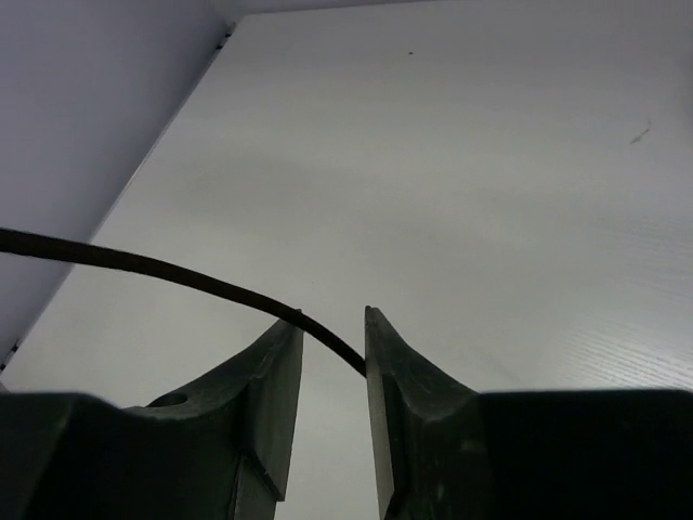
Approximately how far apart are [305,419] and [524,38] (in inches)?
17.85

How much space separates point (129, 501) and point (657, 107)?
0.46 metres

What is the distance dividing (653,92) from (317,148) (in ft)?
1.11

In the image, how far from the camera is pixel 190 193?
58.3cm

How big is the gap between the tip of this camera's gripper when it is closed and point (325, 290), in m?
0.28

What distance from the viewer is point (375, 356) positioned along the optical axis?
10.1cm

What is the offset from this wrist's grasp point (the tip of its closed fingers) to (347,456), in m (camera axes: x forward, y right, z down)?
(0.195, 0.004, 0.137)

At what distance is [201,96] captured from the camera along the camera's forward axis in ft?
2.25

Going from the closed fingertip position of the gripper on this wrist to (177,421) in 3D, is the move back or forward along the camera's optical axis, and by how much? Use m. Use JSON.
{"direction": "back", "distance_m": 0.107}

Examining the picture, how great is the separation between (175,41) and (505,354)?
74.6 centimetres

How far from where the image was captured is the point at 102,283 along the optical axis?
22.66 inches

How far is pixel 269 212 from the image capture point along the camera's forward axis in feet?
1.65

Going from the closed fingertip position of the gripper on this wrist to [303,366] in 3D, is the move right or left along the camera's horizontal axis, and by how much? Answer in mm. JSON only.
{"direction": "left", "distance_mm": 36}

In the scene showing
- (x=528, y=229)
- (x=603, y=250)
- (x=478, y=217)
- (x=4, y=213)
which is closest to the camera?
(x=603, y=250)

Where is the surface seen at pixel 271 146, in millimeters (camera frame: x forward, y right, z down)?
(556, -101, -151)

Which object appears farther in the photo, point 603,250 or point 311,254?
point 311,254

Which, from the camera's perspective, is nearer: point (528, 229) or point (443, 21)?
point (528, 229)

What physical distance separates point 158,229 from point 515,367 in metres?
0.48

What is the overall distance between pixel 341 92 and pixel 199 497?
55.0cm

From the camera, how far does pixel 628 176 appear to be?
13.80 inches

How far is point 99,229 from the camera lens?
0.64 meters

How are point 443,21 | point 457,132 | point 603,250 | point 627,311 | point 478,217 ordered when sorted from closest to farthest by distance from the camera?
point 627,311 < point 603,250 < point 478,217 < point 457,132 < point 443,21

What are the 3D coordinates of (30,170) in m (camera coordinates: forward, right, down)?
(0.621, -0.466, -0.136)

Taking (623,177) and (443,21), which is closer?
(623,177)

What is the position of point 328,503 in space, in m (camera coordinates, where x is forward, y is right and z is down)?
(0.334, -0.016, 0.189)

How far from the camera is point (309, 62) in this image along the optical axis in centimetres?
60.6

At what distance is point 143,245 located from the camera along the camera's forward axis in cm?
57.5
